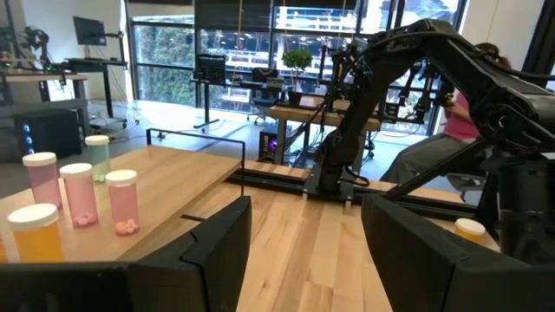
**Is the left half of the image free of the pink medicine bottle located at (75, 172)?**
no

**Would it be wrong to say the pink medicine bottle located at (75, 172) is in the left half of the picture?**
no

